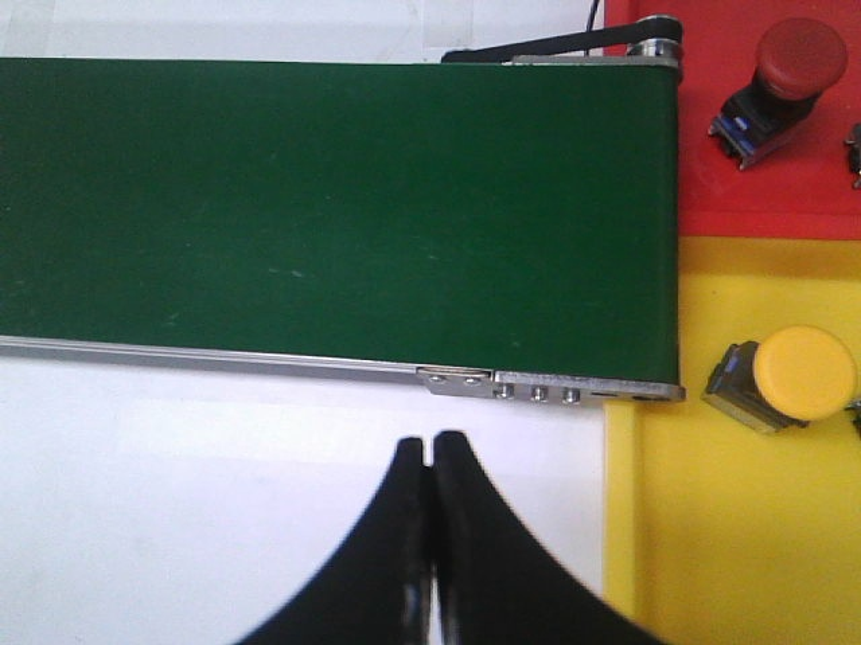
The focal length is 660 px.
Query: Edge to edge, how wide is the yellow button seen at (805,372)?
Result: Just about 1.5 inches.
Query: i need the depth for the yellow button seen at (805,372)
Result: It's about 10.3 inches away.
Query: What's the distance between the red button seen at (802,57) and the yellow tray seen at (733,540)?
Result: Just about 8.8 inches.
